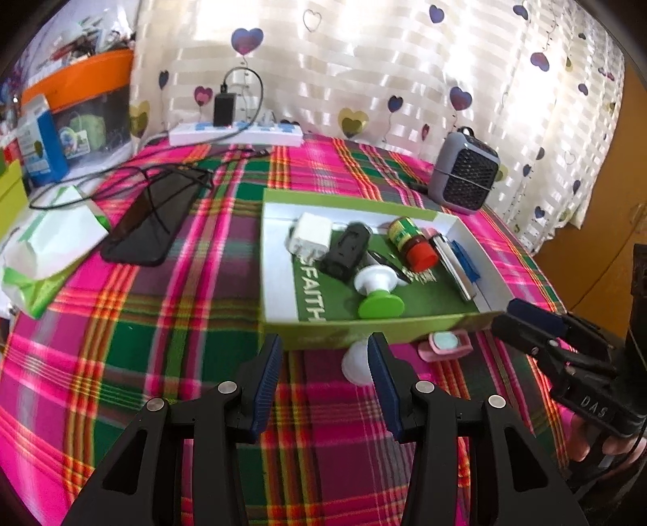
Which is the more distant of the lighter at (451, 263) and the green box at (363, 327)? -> I think the lighter.
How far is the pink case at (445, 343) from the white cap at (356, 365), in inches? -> Close to 2.8 inches.
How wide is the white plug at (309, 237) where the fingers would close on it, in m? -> About 0.036 meters, judging by the image.
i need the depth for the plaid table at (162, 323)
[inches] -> The depth is 5.8 inches.
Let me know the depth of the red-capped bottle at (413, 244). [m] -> 0.226 meters.
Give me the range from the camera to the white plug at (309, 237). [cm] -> Depth: 20.7 centimeters.
